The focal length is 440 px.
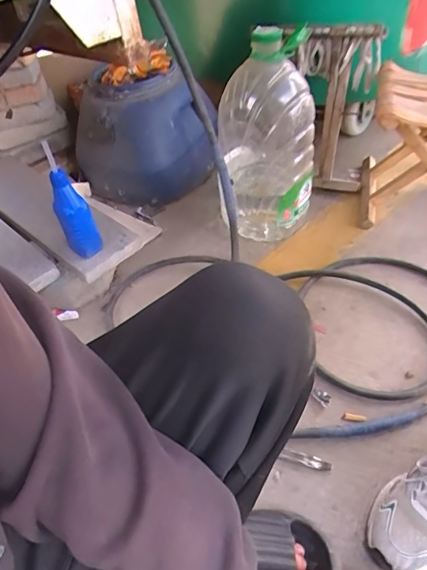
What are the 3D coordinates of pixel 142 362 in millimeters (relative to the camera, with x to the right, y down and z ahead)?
(-52, 57, 326)

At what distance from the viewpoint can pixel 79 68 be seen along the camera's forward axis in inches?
47.61

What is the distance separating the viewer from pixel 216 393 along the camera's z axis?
1.042 feet

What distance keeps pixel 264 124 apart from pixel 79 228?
47.9cm

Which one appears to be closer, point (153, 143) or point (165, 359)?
point (165, 359)

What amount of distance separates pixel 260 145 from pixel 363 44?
291mm

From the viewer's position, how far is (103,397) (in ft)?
1.053

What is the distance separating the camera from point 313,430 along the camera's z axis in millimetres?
726

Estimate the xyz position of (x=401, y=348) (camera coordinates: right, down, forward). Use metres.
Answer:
(0.349, 0.119, 0.828)

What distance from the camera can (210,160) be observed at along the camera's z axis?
1.184 m

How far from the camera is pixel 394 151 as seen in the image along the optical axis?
1.246 m

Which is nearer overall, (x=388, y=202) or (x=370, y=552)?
(x=370, y=552)

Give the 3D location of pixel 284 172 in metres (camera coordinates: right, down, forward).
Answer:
(0.170, -0.268, 1.064)

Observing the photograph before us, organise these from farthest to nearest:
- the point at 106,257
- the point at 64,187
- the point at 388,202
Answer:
the point at 388,202 > the point at 106,257 > the point at 64,187

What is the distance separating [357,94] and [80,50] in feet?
2.304

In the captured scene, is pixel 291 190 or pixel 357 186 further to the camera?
pixel 357 186

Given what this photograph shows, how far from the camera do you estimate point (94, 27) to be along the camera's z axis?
25.11 inches

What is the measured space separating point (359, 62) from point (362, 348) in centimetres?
61.7

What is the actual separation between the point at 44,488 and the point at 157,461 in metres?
0.074

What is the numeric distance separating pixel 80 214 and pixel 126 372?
57.8 cm

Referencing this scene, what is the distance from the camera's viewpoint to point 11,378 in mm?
262

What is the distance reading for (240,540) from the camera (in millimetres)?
334

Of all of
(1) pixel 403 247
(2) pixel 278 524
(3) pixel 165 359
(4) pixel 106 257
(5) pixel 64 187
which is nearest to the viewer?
(3) pixel 165 359
